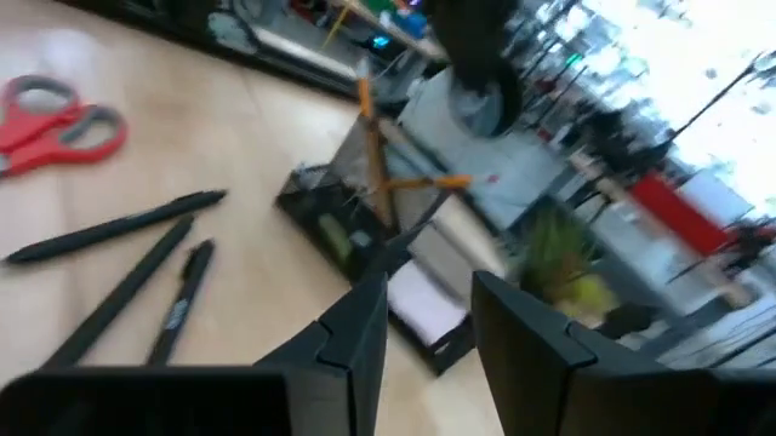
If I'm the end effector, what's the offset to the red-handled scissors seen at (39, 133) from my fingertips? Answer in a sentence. The end effector reaches the red-handled scissors seen at (39, 133) with its fingertips after moving 233 mm left, 21 mm up and 152 mm forward.
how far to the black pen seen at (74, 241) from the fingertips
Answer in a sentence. The black pen seen at (74, 241) is located 211 mm from the end effector's fingertips.
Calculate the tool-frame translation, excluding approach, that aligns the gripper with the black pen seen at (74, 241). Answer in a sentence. The in-plane displacement from the gripper axis to the black pen seen at (74, 241) amounts to 184 mm left and 30 mm down.
